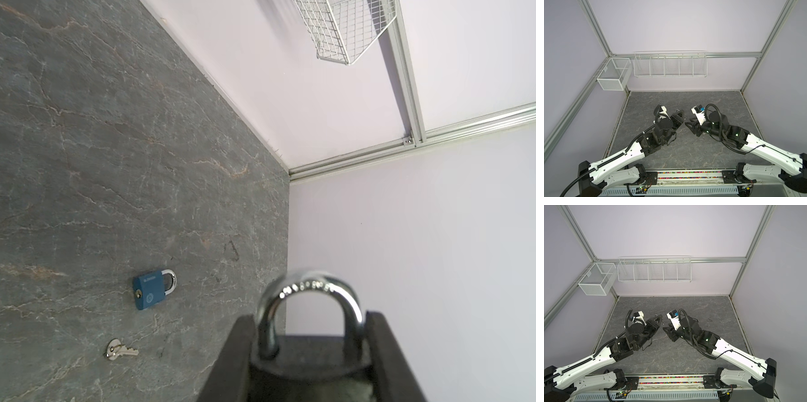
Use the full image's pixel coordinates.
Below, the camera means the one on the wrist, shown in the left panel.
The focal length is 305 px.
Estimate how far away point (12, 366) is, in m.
0.265
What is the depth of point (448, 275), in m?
0.682
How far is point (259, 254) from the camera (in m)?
0.669
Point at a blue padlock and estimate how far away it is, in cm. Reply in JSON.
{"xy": [154, 288], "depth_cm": 39.6}
